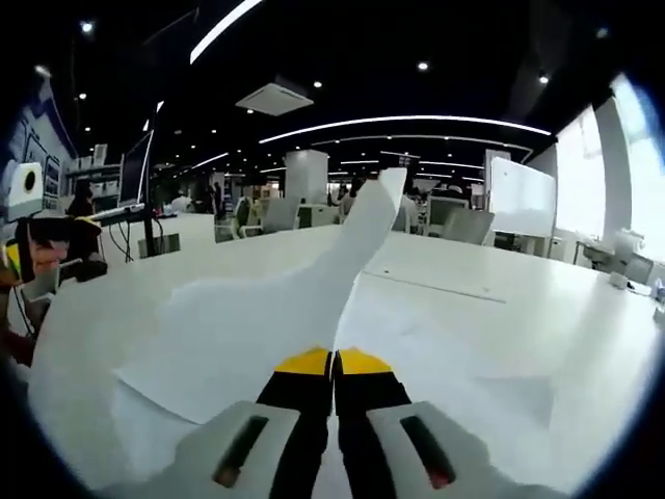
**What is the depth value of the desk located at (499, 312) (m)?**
0.247 metres

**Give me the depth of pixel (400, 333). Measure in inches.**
8.7 inches

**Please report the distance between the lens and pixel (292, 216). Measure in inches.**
95.8 inches

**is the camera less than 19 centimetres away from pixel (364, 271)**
Nope

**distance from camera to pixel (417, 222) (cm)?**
222.8 centimetres

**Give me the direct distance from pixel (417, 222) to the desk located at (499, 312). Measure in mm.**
2128 millimetres

